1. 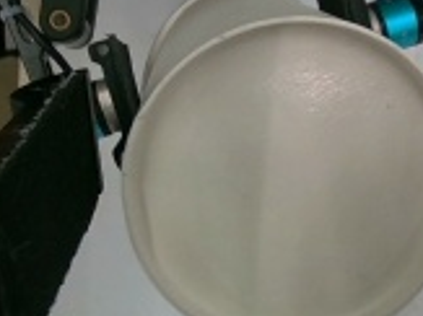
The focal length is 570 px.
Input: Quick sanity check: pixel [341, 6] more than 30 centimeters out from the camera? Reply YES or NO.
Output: NO
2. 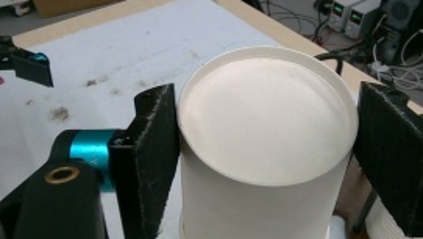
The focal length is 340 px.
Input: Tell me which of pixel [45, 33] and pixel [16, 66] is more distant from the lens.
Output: pixel [45, 33]
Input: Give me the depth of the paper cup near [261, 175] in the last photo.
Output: approx. 8.9 centimeters
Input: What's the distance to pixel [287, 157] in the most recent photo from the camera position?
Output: approx. 9.4 centimeters
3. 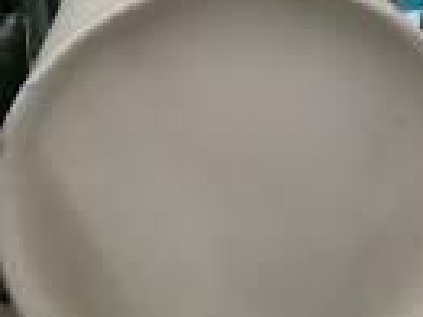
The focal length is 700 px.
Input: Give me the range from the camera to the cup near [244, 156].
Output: approx. 7.6 centimeters
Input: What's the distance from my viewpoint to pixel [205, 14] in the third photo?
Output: approx. 6.9 centimeters
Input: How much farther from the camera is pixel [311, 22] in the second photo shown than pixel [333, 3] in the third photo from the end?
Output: 174.8 centimeters
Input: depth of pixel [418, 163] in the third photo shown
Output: approx. 7.8 centimeters
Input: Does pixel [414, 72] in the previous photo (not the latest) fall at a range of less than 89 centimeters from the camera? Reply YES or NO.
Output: NO
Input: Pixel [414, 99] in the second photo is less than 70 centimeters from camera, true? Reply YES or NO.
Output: NO
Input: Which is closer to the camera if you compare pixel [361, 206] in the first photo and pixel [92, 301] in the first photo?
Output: pixel [361, 206] in the first photo
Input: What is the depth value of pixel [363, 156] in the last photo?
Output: approx. 7.7 centimeters
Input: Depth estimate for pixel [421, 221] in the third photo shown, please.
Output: approx. 8.1 centimeters
